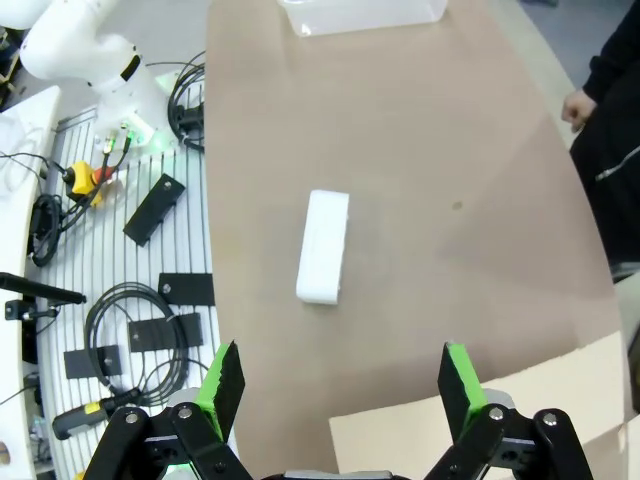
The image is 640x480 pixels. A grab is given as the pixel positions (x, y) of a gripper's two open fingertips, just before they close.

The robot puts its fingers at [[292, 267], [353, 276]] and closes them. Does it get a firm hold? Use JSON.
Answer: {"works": true}

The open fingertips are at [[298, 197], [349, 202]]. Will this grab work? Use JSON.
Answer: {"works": false, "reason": "off_balance"}

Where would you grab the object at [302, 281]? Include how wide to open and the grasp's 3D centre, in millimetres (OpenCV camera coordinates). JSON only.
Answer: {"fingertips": [[298, 246], [353, 252]], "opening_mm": 68, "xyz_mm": [7, 0, 446]}

